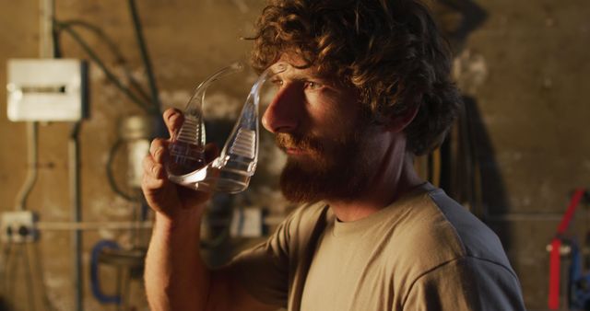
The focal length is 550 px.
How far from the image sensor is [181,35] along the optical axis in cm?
252

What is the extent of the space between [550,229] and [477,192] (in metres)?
0.40

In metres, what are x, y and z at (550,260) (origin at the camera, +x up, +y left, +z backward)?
(-0.46, -1.12, -2.41)

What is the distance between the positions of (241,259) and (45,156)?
1.63 meters

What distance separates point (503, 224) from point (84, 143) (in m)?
1.95

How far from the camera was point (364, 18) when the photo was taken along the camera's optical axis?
0.99 metres

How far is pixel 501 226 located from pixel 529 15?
0.96 meters

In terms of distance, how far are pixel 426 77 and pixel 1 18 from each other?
2.23m

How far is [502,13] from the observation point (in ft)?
8.07

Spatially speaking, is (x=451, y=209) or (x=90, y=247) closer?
(x=451, y=209)

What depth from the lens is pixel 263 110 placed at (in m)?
2.46

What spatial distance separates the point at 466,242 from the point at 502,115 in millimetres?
1849

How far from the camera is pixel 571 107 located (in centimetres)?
246

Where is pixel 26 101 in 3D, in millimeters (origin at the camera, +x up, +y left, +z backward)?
(237, 1180, -2410)

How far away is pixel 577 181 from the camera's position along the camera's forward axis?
8.09 ft

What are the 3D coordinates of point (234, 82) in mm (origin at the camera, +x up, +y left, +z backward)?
(336, 277, -2514)

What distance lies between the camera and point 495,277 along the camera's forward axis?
761 millimetres

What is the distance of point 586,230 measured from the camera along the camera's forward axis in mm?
2459

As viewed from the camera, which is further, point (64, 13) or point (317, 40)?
point (64, 13)

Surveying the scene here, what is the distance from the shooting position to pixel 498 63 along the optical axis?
2461 millimetres
